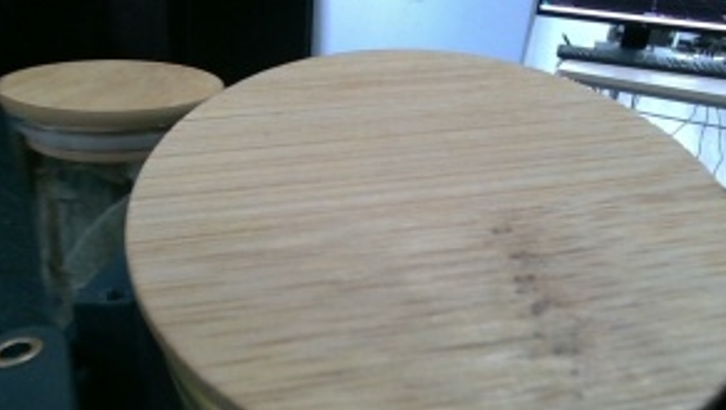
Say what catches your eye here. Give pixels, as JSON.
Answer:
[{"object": "lid", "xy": [446, 264]}]

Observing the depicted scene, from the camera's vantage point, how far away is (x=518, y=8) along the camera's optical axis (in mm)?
1616

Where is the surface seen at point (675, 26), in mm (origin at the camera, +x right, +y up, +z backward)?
(894, 514, -1560)

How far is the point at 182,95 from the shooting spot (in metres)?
0.17

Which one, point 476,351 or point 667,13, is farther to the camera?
point 667,13

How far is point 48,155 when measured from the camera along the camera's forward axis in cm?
15.7

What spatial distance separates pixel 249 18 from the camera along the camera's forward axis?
1542mm

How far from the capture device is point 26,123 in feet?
0.50

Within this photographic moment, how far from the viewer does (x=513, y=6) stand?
1617 mm

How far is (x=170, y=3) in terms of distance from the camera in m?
1.48

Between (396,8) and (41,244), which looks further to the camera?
(396,8)

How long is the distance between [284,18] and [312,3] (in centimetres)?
11.1

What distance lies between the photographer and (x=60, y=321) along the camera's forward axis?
0.606 ft

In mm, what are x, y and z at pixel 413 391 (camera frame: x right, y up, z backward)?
(4, -15, -42)

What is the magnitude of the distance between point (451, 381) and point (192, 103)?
5.50 inches

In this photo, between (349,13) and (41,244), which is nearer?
(41,244)

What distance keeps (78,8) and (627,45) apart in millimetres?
1587

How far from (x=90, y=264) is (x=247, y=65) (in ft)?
4.98
